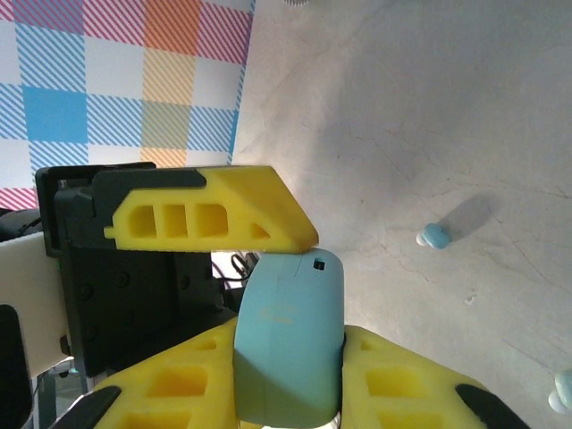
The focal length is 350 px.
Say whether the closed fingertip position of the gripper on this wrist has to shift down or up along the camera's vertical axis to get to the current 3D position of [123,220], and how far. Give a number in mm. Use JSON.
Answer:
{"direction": "up", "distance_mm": 34}

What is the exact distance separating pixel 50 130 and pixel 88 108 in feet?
0.24

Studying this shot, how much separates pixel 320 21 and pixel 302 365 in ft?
1.39

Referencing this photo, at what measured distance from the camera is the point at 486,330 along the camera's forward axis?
9.40 inches

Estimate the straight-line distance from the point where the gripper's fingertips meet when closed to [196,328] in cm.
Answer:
8.0

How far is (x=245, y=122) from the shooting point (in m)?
0.62

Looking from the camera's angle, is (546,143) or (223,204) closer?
(223,204)

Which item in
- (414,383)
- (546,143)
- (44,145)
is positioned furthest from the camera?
(44,145)

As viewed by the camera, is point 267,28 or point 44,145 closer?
point 267,28

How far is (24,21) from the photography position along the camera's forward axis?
0.51 metres

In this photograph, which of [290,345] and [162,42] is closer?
[290,345]

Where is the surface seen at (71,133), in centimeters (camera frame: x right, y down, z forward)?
(-36.0, -14.1, 59.8)

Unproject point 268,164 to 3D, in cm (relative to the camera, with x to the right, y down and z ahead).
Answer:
(-2.0, -7.9, 53.8)

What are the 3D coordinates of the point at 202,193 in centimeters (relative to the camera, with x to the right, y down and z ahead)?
(-2.3, -0.7, 10.4)

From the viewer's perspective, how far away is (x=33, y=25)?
51.3 cm

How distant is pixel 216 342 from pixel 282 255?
0.03 meters

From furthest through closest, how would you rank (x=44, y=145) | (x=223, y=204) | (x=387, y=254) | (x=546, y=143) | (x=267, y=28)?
(x=44, y=145)
(x=267, y=28)
(x=387, y=254)
(x=546, y=143)
(x=223, y=204)

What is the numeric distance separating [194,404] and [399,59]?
318 mm

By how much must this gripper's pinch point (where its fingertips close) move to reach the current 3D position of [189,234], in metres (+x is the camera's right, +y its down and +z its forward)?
(-0.030, -0.029, 0.015)

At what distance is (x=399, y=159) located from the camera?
1.003 feet

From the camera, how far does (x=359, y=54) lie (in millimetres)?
348

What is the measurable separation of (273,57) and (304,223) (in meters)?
0.47

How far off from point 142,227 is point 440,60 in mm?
257

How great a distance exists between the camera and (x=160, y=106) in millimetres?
638

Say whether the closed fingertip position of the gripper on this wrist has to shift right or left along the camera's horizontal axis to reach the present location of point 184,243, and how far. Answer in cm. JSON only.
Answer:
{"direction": "left", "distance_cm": 3.2}

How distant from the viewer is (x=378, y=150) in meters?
0.33

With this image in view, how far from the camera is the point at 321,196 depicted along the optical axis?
41.4cm
